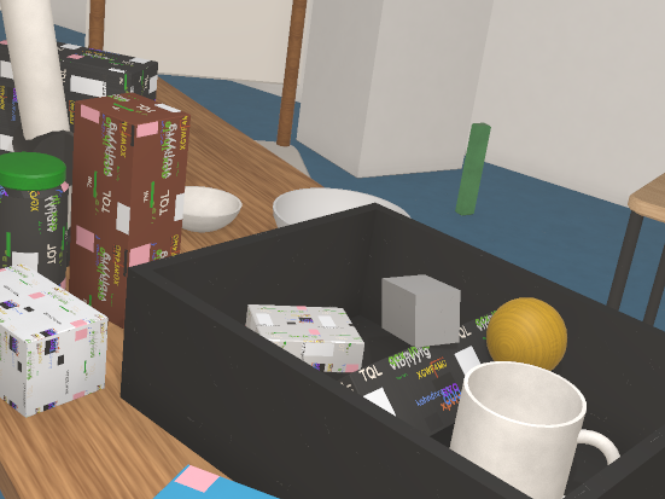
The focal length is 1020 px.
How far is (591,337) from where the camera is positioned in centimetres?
86.4

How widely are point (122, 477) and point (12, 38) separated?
44.7 centimetres

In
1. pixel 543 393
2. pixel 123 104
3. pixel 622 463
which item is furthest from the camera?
pixel 123 104

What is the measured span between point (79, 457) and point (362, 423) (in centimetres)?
24.3

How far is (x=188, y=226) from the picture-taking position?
1.18m

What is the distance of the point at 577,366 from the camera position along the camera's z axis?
880mm

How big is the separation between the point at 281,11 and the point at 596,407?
51.44 inches

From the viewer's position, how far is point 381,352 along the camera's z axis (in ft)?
3.22

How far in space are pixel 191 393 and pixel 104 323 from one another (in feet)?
0.35

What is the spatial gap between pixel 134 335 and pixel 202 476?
19.6 centimetres

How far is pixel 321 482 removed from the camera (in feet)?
2.31

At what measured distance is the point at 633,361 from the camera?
33.15 inches

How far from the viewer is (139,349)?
2.699ft

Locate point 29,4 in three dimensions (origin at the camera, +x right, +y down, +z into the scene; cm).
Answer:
(-28.0, -22.7, 95.1)

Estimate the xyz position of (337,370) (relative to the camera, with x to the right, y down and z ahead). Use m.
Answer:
(0.004, 0.094, 0.794)

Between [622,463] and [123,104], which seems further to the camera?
[123,104]

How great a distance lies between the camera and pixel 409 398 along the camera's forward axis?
766 millimetres

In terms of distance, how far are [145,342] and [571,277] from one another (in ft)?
7.21

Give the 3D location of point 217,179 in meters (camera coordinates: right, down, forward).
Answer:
(-0.153, -0.094, 1.371)

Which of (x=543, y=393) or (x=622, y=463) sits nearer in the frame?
(x=622, y=463)

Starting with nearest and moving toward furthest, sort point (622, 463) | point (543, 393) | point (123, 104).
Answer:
point (622, 463)
point (543, 393)
point (123, 104)

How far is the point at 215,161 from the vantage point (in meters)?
1.44

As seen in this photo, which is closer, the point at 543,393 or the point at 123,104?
the point at 543,393
